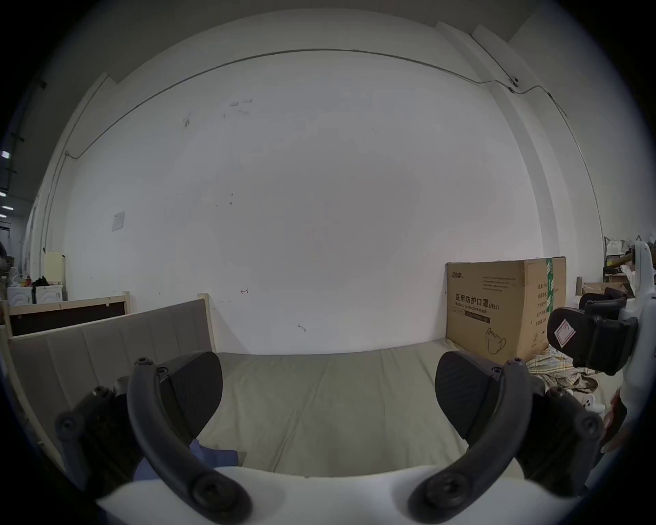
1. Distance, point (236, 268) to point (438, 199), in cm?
134.7
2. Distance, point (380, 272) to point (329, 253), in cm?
31.5
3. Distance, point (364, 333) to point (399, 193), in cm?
87.2
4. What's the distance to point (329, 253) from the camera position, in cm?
108.6
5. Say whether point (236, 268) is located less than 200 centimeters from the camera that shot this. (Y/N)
Y
